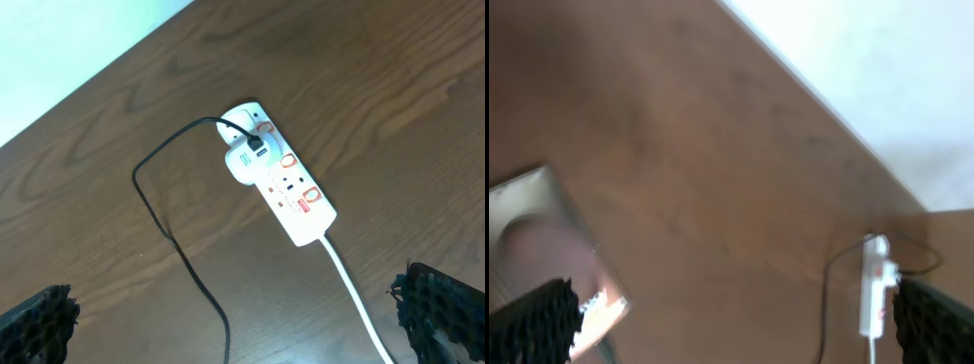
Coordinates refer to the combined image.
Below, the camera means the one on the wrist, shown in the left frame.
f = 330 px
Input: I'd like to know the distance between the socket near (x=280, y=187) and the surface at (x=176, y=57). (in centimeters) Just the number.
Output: 26.8
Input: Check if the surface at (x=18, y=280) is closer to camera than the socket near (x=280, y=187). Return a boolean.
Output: false
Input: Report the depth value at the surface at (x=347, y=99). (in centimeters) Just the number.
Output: 45.5
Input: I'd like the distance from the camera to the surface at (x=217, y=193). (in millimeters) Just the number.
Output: 474
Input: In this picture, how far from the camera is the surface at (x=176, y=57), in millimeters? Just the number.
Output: 519
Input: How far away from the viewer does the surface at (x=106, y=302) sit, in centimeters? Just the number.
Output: 48.7
